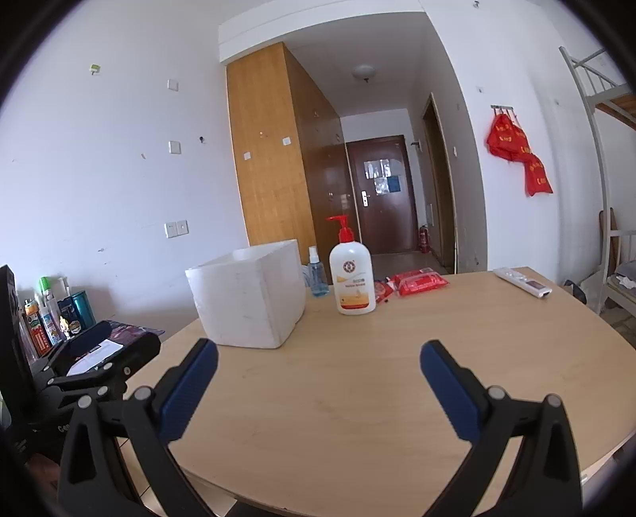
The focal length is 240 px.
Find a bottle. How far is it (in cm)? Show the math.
Pixel: (349, 259)
Endpoints: (343, 215), (357, 314)
Size in the image = √((357 − 343)² + (314 − 215)²) = 100 px
True size ≈ 19.4 cm
Distance from the camera = focal length × true size ÷ size in the image = 240 × 19.4 ÷ 100 = 46.6 cm
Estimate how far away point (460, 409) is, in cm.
6.6
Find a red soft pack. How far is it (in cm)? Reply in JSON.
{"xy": [418, 280], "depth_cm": 51.8}
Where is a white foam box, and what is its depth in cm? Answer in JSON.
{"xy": [248, 293], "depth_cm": 37.9}
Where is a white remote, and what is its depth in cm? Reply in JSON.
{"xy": [517, 278], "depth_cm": 42.0}
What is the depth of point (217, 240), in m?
1.59
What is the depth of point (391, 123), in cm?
348.0
